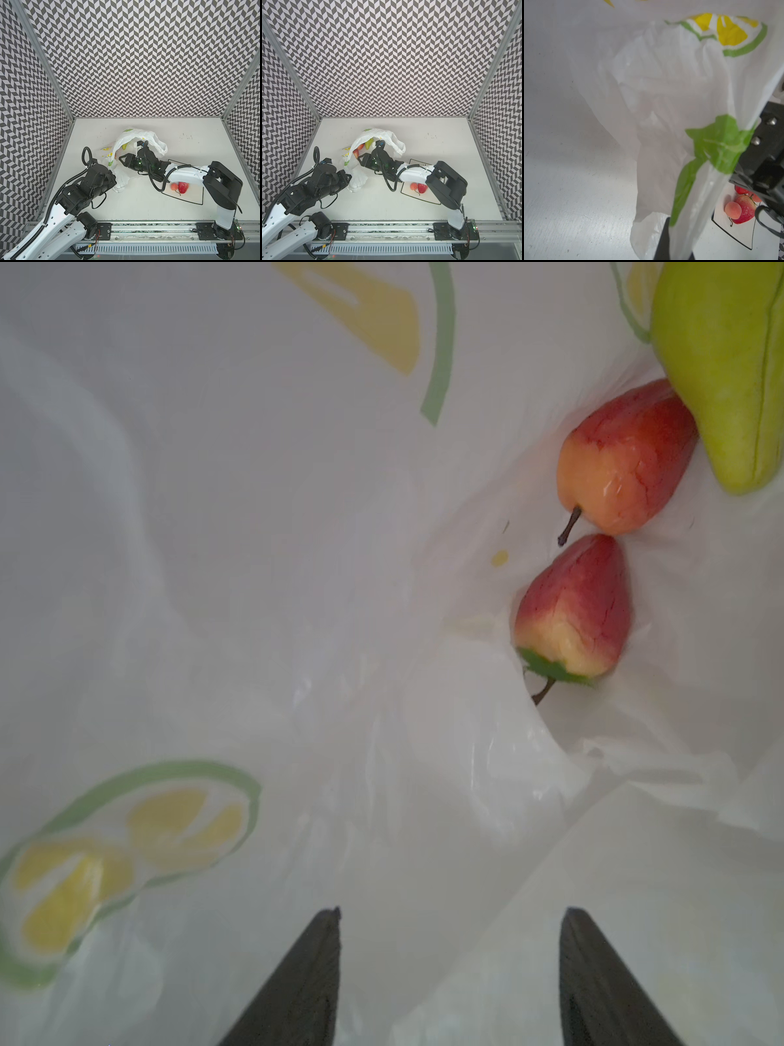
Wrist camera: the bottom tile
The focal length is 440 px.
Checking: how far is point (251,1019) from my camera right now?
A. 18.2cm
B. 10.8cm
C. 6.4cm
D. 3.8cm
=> C
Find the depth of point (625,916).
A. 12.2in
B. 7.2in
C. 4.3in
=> B
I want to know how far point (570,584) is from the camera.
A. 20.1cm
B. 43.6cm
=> A
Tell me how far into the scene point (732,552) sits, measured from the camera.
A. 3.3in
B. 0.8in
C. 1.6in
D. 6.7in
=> D
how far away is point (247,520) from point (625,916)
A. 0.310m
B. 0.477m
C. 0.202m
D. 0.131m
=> A
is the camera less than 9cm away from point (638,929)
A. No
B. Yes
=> A
